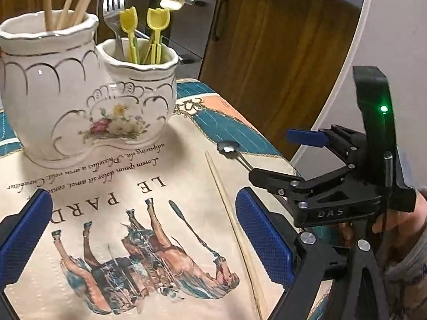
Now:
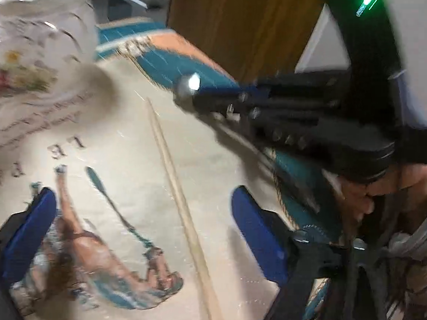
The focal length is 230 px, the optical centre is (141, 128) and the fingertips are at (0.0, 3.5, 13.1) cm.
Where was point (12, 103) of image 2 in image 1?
[100, 144]
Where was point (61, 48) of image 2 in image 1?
[157, 109]
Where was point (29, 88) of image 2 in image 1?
[122, 135]
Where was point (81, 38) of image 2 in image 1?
[170, 103]
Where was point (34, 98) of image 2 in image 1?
[121, 142]
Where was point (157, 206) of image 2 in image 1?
[220, 229]
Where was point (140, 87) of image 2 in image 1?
[198, 141]
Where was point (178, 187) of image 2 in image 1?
[233, 216]
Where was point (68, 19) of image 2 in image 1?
[164, 87]
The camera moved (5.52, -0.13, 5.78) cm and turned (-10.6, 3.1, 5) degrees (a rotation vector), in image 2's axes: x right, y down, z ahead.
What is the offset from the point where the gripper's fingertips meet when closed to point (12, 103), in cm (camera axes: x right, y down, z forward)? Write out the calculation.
Match in image 1: (100, 144)
Lens distortion: too large to triangulate
Depth ≈ 17.3 cm
Right of the camera ≈ -11.0 cm
Down from the camera ≈ -2.2 cm
From the fingertips = (right, down, depth) - fingertips = (-11.0, -2.2, 17.3) - (0.0, 3.5, 13.1) = (-11.0, -5.7, 4.2) cm
Would the fingertips close on that exact spot? no
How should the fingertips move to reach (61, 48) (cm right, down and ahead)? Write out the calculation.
Match in image 1: (157, 109)
Lens distortion: too large to triangulate
Depth ≈ 14.5 cm
Right of the camera ≈ -5.6 cm
Down from the camera ≈ -5.5 cm
From the fingertips = (right, down, depth) - fingertips = (-5.6, -5.5, 14.5) - (0.0, 3.5, 13.1) = (-5.6, -9.0, 1.4) cm
Would the fingertips close on that exact spot? no
